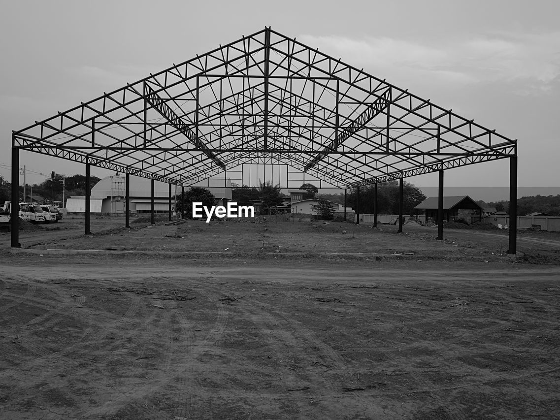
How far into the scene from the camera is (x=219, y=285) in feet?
36.5

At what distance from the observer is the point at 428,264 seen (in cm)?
1648

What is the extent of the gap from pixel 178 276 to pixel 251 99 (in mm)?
13192

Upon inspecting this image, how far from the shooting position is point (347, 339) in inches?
262

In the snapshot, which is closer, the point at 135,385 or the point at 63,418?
the point at 63,418

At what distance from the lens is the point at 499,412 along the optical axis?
434 cm

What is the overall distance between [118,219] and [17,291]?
45.7 m

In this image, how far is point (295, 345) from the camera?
20.7 feet

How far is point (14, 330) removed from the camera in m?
6.76

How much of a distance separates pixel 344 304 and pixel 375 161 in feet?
75.1

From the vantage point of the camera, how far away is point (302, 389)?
4.79 metres

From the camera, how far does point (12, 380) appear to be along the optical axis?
15.9 feet

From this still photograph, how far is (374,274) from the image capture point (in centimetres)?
1365

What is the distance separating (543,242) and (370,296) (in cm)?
2295

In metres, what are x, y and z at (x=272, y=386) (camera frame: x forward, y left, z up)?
(4.85, 0.09, -2.03)

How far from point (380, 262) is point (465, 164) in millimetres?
8817

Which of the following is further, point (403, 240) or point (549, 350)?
point (403, 240)

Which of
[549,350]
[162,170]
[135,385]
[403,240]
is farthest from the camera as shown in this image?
[162,170]

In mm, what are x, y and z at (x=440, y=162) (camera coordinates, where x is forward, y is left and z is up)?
(25159, -9497, 2799)

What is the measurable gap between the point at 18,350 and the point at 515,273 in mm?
14393

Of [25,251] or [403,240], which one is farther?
[403,240]

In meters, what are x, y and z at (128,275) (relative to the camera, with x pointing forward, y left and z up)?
(12.45, 4.49, -1.96)

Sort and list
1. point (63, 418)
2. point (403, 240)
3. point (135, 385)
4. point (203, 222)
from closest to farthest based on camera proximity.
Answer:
point (63, 418), point (135, 385), point (403, 240), point (203, 222)
